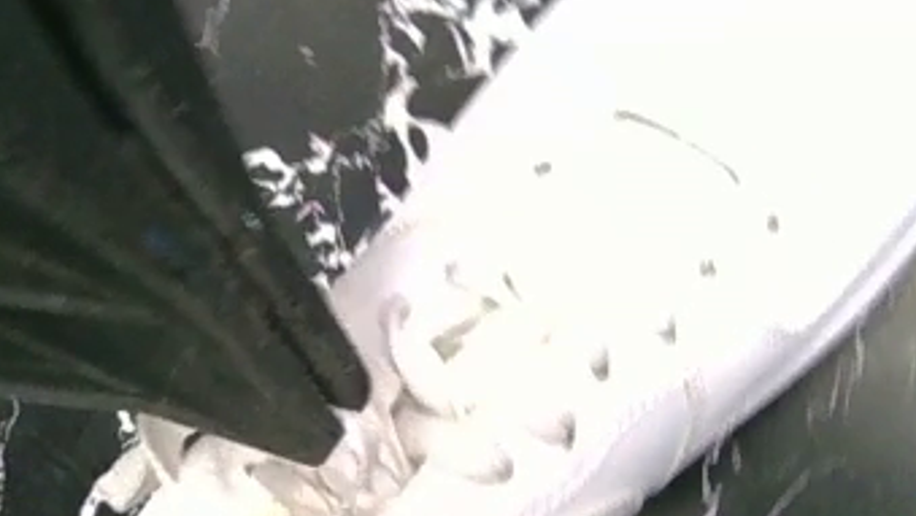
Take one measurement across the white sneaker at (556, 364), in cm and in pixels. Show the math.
True size ~ 7.7 cm
Endpoints: (392, 221), (679, 471)
Size in pixels = sqrt((679 - 392)**2 + (471 - 221)**2) = 381 px
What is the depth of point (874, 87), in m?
0.211
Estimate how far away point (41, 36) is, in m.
0.125
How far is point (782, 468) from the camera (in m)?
0.272
